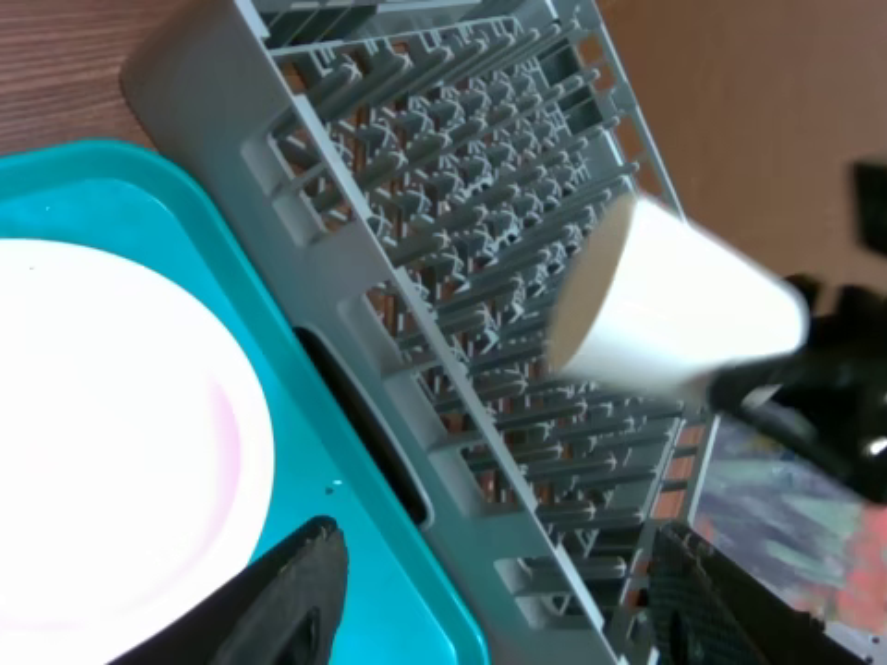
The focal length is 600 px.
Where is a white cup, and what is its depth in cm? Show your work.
Position in the image: (673, 311)
Edges: (572, 267), (739, 361)
Apparent size = √((739 - 572)² + (361 - 267)²) = 192 px
Real size ≈ 7.4 cm
Depth = focal length × real size / apparent size = 600 × 7.4 / 192 = 23.1 cm
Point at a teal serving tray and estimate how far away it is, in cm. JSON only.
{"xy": [95, 193], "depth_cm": 29.5}
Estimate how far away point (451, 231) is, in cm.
48.6
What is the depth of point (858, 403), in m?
0.223
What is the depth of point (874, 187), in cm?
25.3
